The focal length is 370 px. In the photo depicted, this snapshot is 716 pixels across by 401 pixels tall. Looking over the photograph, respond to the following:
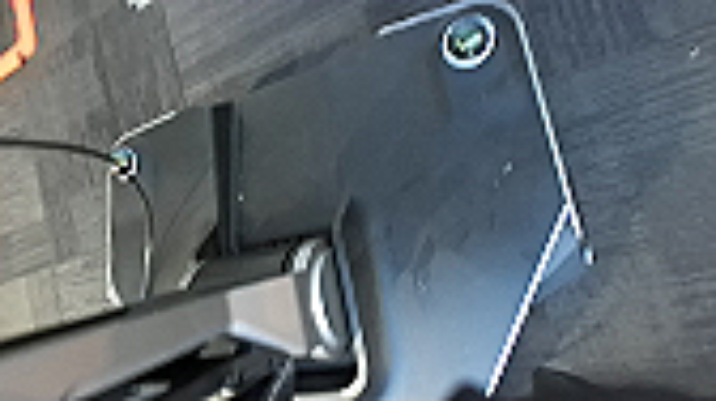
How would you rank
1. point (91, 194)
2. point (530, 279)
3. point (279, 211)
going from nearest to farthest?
1. point (530, 279)
2. point (279, 211)
3. point (91, 194)

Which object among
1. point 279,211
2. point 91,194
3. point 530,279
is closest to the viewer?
point 530,279

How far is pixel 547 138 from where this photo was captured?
0.37 m

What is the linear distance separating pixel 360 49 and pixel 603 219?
463 millimetres

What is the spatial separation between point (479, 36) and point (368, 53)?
0.434ft

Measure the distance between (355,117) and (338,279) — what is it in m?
0.20

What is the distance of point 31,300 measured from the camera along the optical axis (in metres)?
1.12

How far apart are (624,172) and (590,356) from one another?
0.29 m

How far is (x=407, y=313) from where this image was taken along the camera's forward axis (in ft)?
1.31

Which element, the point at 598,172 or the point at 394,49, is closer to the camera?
the point at 394,49

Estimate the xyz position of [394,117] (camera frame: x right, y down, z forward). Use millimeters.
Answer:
(54, -101, 434)

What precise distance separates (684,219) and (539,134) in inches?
14.50

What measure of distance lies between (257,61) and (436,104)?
0.56m

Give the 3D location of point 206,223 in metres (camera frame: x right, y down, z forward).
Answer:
(-0.200, 0.029, 0.527)

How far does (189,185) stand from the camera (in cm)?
55.0

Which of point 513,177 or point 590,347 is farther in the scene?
point 590,347

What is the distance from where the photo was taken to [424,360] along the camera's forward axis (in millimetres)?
389

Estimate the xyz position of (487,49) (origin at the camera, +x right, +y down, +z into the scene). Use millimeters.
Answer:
(149, -164, 393)

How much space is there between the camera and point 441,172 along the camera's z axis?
0.40m

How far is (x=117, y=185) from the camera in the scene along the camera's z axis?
1.999 feet

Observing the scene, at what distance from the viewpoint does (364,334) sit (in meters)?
0.40

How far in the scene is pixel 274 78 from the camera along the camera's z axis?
81.4cm

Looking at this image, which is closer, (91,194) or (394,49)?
(394,49)
